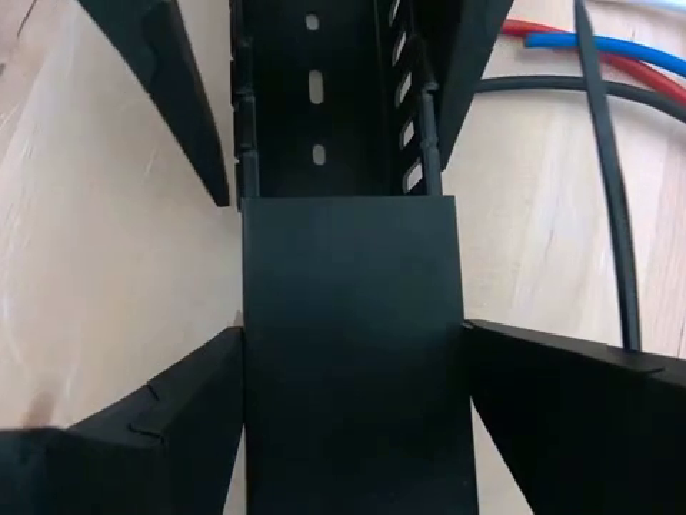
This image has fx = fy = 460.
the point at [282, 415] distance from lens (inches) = 4
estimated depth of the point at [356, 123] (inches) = 5
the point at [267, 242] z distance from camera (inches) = 4
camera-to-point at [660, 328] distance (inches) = 6
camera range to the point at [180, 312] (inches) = 6
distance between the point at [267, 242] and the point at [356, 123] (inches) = 2
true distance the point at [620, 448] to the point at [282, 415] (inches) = 2
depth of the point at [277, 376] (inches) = 4
